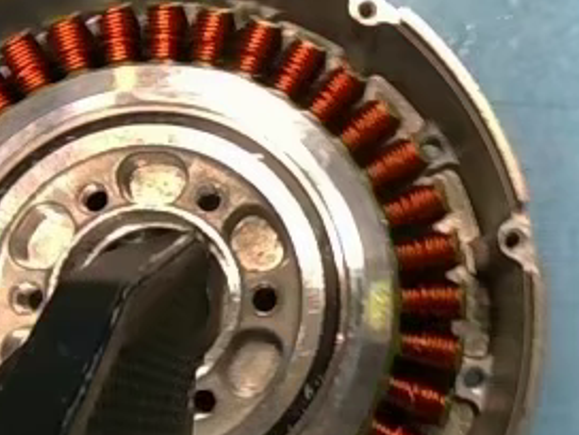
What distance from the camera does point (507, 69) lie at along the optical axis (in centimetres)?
13.9

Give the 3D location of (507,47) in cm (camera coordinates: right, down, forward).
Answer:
(3.8, -2.9, 13.9)

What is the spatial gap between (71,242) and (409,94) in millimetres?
50

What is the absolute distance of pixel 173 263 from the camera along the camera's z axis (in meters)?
0.096

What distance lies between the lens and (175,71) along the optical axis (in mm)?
114

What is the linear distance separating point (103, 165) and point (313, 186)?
0.028 metres

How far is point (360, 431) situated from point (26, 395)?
5.0 centimetres

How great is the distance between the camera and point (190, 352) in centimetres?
9.8

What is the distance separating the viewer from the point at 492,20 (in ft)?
0.459

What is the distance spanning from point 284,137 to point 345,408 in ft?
0.118

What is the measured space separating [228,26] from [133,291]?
49mm

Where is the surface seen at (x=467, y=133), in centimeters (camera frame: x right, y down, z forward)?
(2.5, -1.1, 11.3)

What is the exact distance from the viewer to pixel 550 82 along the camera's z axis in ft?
0.455

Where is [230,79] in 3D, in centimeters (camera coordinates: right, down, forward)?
(-0.8, -1.8, 11.3)

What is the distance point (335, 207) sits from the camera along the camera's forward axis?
0.360 feet

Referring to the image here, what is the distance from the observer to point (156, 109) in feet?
0.370

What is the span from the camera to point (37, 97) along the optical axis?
114mm

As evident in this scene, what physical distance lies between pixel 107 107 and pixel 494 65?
65mm
